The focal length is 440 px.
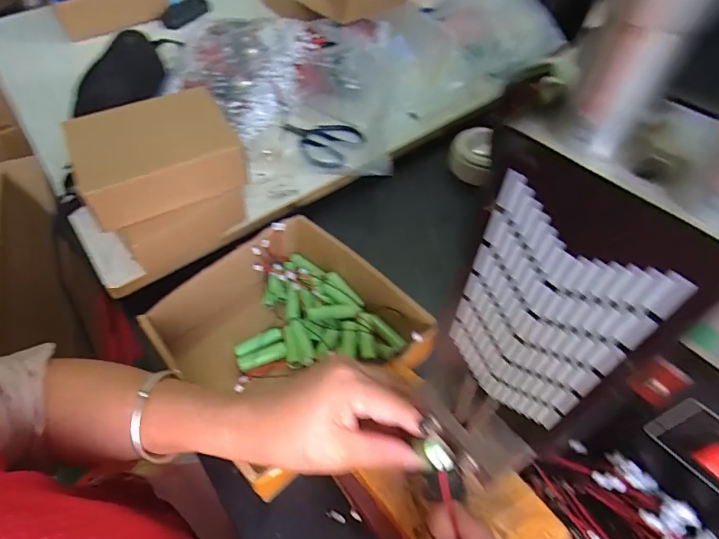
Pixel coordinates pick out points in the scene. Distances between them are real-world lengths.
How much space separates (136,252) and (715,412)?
1.625ft

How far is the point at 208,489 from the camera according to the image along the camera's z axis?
493 mm

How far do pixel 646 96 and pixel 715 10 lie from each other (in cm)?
1.9

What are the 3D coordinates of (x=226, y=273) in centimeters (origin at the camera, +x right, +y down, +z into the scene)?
(-14.3, 0.5, 46.0)

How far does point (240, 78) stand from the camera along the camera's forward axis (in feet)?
2.079

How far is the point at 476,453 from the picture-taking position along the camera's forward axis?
0.217 metres

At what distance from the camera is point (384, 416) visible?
10.40 inches

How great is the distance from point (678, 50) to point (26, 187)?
904 mm

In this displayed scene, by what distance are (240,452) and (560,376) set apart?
0.639 feet

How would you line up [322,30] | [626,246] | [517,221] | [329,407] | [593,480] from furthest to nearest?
[322,30] → [593,480] → [329,407] → [517,221] → [626,246]

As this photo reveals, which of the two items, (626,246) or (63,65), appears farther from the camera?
(63,65)

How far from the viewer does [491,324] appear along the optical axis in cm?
17.6

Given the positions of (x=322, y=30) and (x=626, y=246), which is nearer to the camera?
(x=626, y=246)

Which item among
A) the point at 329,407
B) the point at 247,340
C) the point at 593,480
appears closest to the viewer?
the point at 329,407

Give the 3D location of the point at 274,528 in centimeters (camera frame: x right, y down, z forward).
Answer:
(-7.4, 22.3, 37.5)

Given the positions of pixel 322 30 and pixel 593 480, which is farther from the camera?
pixel 322 30

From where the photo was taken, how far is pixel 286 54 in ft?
2.140

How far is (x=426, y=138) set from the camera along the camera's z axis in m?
0.642

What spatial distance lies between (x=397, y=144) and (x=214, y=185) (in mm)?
282

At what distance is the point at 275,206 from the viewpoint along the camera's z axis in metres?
0.542

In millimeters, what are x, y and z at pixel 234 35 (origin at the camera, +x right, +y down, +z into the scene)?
(-206, -385, 710)

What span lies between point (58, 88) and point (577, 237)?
37.02 inches

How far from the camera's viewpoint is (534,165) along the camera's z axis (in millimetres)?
123
